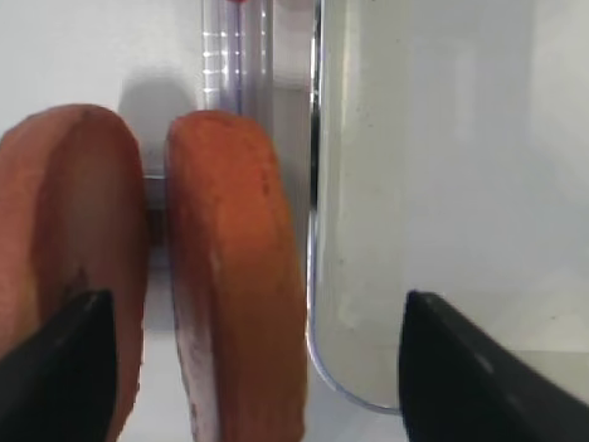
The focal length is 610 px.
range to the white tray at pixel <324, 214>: 20.5 centimetres
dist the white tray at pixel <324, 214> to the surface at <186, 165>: 8.5 centimetres
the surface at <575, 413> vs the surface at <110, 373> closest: the surface at <575, 413>
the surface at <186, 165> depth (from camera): 12.8 centimetres
